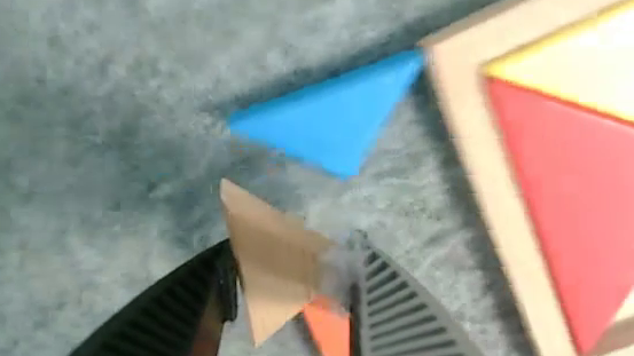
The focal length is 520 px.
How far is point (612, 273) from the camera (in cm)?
13.6
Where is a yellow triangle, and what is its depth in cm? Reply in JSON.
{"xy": [581, 65], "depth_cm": 11.1}
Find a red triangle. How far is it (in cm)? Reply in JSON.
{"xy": [571, 152], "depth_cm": 12.1}
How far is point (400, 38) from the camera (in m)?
0.119
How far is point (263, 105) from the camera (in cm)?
12.1
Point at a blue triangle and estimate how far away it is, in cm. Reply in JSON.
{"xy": [327, 124], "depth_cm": 12.0}
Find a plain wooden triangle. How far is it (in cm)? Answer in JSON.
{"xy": [279, 254], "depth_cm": 11.7}
